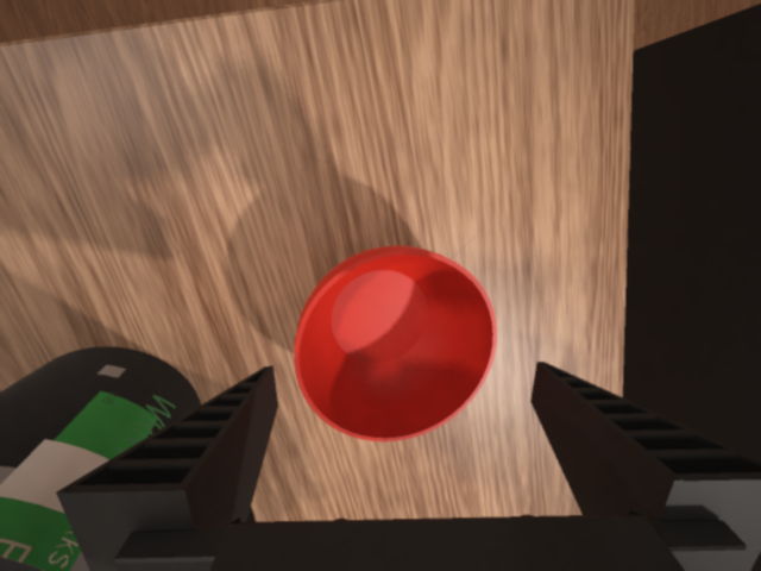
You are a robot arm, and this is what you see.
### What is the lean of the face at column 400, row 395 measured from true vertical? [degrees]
25

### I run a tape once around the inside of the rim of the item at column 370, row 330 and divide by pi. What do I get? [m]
0.091

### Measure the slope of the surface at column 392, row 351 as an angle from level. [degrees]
1

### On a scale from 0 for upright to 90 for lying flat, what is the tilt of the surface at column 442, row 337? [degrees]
37

